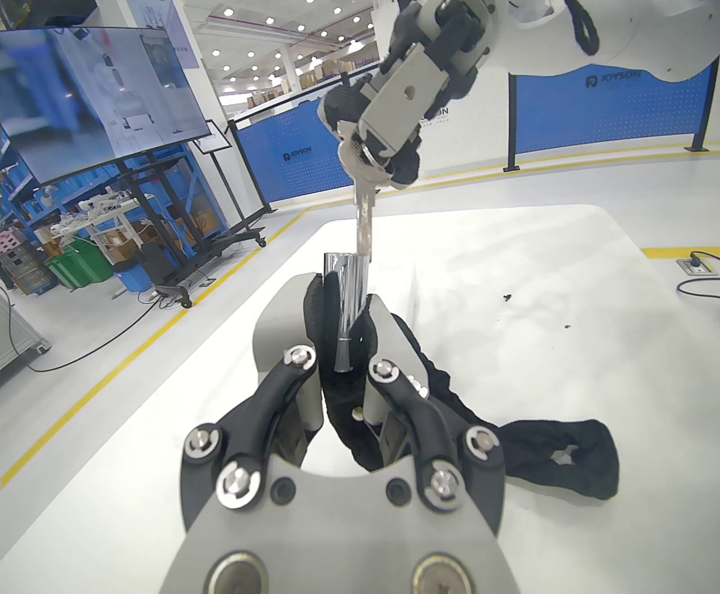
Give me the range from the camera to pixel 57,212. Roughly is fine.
310cm from the camera.

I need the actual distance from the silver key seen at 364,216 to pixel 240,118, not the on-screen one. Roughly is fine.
roughly 398cm

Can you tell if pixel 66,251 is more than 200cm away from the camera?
yes

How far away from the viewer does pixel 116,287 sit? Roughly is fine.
Depth: 296cm.

